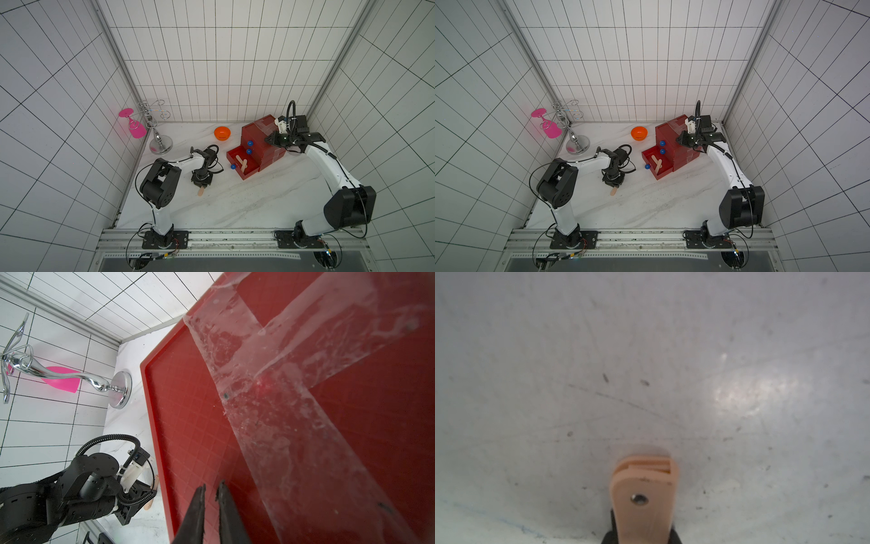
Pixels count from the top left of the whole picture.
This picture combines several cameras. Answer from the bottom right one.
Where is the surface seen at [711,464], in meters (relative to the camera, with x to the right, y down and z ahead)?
(0.019, 0.017, 0.072)

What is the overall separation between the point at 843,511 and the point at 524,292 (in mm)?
125

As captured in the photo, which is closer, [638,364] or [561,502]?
[638,364]

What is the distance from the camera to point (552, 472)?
0.227 ft

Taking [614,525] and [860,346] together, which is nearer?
[860,346]

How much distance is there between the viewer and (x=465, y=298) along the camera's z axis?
0.043 m

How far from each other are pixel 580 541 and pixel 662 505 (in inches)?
1.85

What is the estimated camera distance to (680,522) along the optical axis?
0.284ft

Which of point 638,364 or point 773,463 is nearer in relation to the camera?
point 638,364

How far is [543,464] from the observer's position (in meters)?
0.067

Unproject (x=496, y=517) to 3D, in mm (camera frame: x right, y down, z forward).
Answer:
(-63, 41, 79)

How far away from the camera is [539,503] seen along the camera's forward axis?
7.6cm

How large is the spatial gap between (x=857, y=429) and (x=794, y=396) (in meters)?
0.025

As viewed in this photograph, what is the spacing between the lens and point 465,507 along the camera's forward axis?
7.5cm

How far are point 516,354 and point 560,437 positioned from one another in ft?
0.081

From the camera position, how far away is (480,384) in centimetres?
5.2

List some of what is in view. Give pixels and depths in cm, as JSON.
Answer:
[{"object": "rivet", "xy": [639, 499], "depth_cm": 7.0}]

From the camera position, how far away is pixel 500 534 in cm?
8.4
